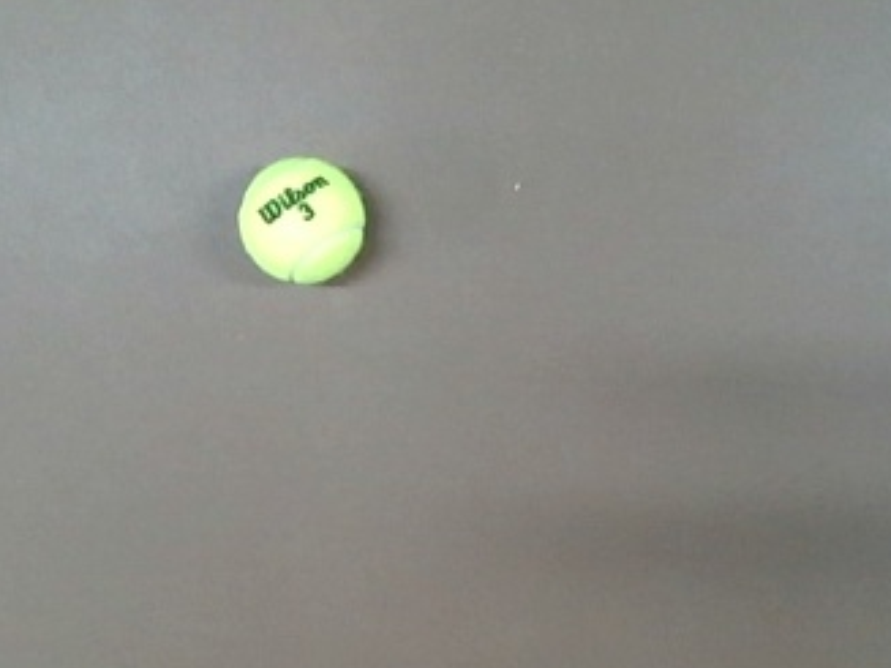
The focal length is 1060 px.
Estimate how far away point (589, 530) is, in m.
0.633
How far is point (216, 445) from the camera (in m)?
0.634
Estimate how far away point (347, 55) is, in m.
0.595
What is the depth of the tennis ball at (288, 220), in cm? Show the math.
True span ≈ 6.7 cm
Edge pixels: (238, 220), (363, 220)
Apparent span = 363 - 238 = 125 px
Depth = focal length × true span / apparent span = 1060 × 6.7 / 125 = 56.8 cm
